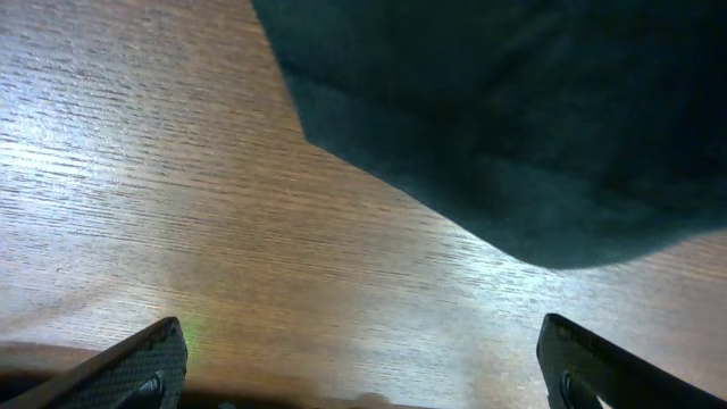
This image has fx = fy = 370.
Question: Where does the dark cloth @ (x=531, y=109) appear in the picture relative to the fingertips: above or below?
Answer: The dark cloth @ (x=531, y=109) appears above the fingertips in the picture.

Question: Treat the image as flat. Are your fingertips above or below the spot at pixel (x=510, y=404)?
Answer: The fingertips appear above the spot at pixel (x=510, y=404) in the image.

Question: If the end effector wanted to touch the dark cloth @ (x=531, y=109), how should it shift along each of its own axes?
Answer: Shift 5 cm to the right, 5 cm up and 5 cm forward.

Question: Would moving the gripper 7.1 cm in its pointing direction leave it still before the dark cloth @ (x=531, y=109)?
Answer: Nope.

